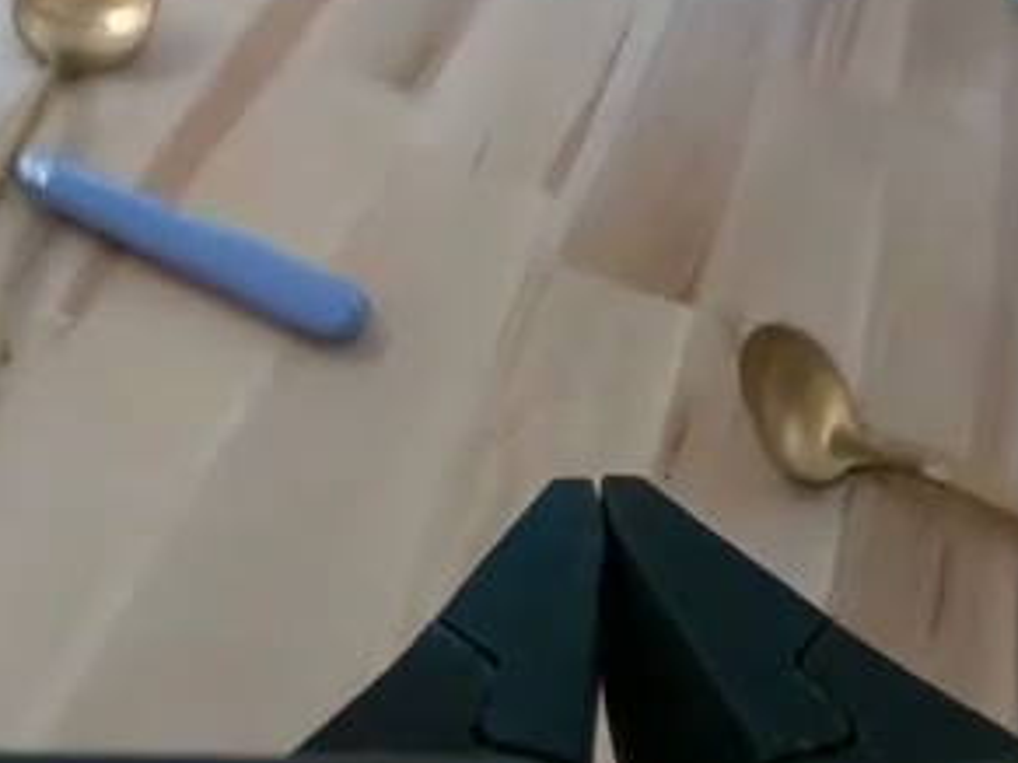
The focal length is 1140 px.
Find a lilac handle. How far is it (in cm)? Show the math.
Location: (222, 257)
Edge pixels: (19, 162), (363, 326)
Apparent span = √((363 - 19)² + (326 - 162)²) = 381 px
Actual span ≈ 9.5 cm
Distance = focal length · actual span / apparent span = 1140 · 9.5 / 381 = 28.4 cm
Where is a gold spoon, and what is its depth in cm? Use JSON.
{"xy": [820, 442], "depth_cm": 25.9}
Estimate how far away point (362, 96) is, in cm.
32.5
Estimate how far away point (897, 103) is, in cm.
36.4
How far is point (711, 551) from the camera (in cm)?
8.7
